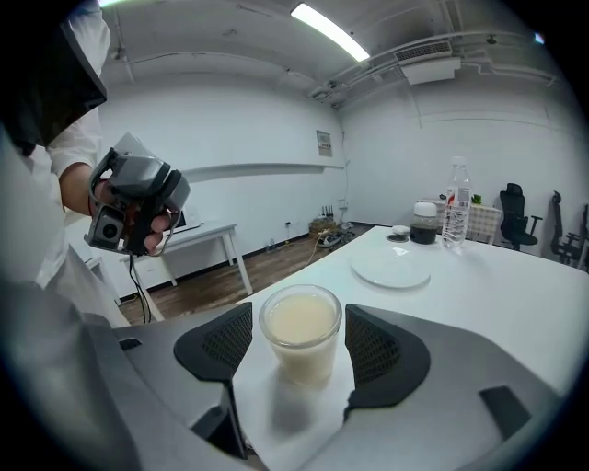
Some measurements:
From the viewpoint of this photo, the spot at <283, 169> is 7.4 ft away.
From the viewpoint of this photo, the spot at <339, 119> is 8.6 ft away.
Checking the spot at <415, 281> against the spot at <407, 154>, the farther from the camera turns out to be the spot at <407, 154>.
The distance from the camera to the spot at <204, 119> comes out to 4.3 ft.
